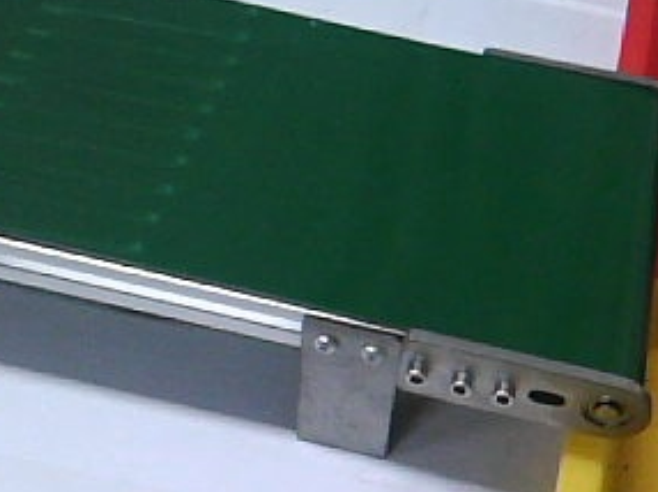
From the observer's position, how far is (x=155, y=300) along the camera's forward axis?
372 mm

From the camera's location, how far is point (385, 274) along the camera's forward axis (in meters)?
0.372

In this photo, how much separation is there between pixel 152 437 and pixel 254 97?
5.15 inches

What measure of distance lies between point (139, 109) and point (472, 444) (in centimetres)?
17.3

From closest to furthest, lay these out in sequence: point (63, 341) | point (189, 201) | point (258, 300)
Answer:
point (258, 300), point (189, 201), point (63, 341)

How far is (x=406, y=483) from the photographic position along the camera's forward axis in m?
0.398

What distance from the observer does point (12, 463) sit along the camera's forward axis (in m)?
0.399

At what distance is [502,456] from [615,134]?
0.421ft

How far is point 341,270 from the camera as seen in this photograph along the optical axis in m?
0.372

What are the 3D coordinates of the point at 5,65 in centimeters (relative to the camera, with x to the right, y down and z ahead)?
(-11.9, -6.6, 43.5)

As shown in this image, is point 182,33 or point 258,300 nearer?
point 258,300

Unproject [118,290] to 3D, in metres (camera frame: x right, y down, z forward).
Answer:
(-0.068, 0.015, 0.373)

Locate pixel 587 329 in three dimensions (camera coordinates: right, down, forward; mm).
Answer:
(83, 27, 359)

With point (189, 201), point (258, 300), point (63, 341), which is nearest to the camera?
point (258, 300)

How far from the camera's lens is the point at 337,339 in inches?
14.30

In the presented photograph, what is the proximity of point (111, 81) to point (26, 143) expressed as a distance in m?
0.044

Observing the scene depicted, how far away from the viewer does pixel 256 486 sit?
39.6 cm

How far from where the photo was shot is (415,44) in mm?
455

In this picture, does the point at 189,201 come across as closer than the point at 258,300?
No

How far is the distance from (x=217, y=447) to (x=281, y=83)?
13.8cm

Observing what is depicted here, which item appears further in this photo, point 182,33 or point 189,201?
point 182,33

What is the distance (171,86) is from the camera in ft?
1.415

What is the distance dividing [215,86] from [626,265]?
0.547 feet
